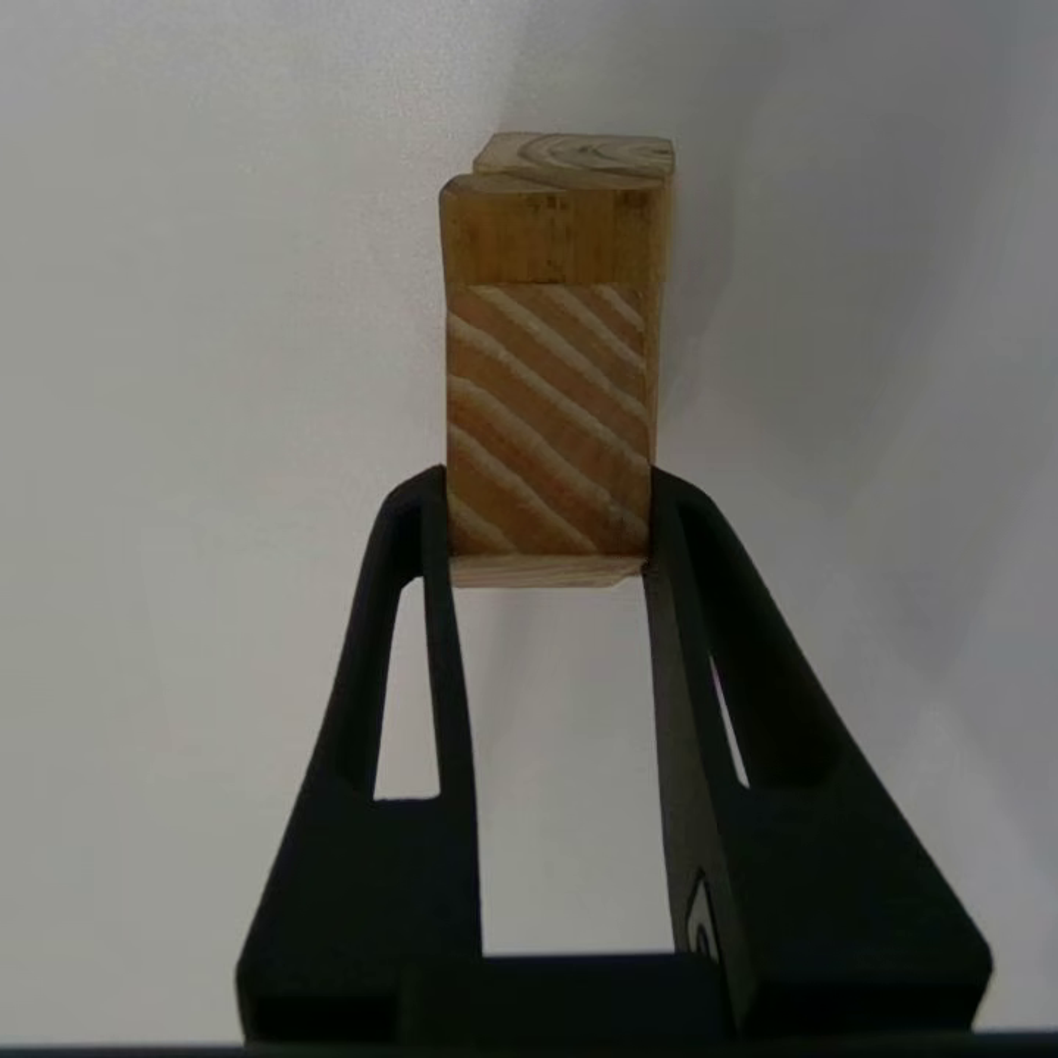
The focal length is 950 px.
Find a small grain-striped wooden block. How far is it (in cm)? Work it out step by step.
Pixel: (551, 218)
Endpoints: (447, 360), (657, 360)
Apparent size = 657 − 447 = 210 px
Actual size ≈ 2.5 cm
Distance = focal length × actual size ÷ apparent size = 950 × 2.5 ÷ 210 = 11.3 cm
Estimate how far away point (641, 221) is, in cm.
11.0
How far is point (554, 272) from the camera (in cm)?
11.2
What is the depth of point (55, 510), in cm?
21.4
